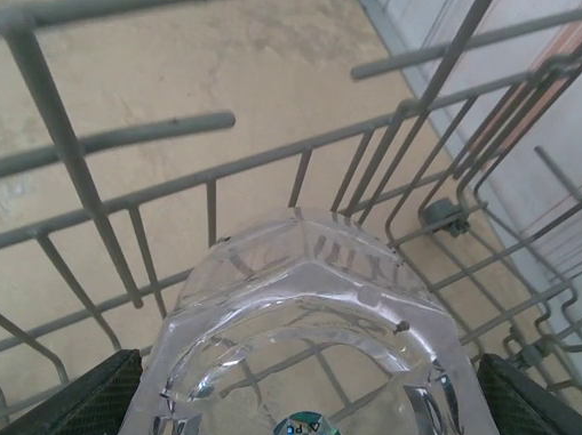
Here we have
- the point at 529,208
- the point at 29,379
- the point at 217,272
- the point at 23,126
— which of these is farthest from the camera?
the point at 529,208

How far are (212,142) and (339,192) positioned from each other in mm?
113

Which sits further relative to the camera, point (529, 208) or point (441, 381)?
point (529, 208)

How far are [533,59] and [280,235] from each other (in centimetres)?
34.4

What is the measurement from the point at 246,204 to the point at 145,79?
15.2cm

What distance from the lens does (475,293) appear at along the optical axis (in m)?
0.337

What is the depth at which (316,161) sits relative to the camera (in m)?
0.381

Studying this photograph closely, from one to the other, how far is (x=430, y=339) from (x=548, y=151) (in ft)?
1.133

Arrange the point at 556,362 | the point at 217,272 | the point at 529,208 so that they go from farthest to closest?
the point at 529,208, the point at 556,362, the point at 217,272

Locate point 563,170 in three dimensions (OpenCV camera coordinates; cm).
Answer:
(21.6, -3.7, 35.1)

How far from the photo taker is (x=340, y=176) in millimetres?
377

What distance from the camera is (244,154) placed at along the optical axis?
1.219 ft

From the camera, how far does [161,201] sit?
0.337m

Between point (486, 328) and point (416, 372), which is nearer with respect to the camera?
point (416, 372)

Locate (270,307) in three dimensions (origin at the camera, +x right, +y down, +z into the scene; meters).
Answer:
(-0.004, 0.017, 0.085)

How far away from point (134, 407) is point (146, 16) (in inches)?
17.23

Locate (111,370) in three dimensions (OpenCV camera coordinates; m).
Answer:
(-0.033, 0.029, 0.084)

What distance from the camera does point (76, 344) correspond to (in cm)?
27.6

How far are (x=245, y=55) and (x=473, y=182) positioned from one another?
0.807 feet

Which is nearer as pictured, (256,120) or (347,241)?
(347,241)

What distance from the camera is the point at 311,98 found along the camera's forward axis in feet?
1.369

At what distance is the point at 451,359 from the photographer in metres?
0.079

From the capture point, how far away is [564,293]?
0.358 m
